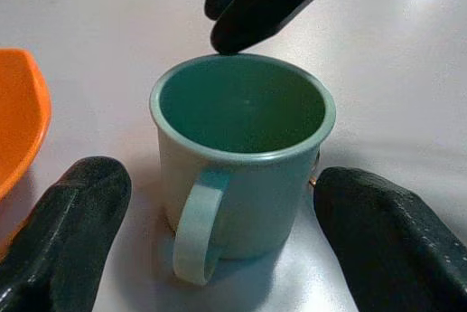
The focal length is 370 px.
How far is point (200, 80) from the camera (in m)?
0.200
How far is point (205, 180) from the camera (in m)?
0.148
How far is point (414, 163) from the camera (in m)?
0.244
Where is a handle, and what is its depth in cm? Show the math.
Position in the image: (194, 234)
Opposite edges: (188, 281), (208, 172)
Span in pixels = sqrt((208 - 188)^2 + (281 - 172)^2) = 111 px
Real span: about 4.5 cm
Depth = focal length * real span / span in pixels = 370 * 4.5 / 111 = 15.0 cm
